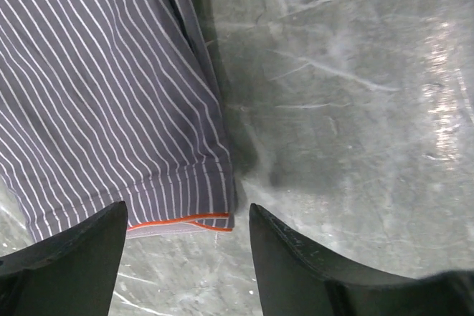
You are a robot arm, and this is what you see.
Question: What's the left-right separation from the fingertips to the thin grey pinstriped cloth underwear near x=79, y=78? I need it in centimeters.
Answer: 6.2 centimeters to the left

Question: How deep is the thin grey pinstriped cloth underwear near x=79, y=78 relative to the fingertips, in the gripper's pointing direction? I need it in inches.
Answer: around 2.7 inches

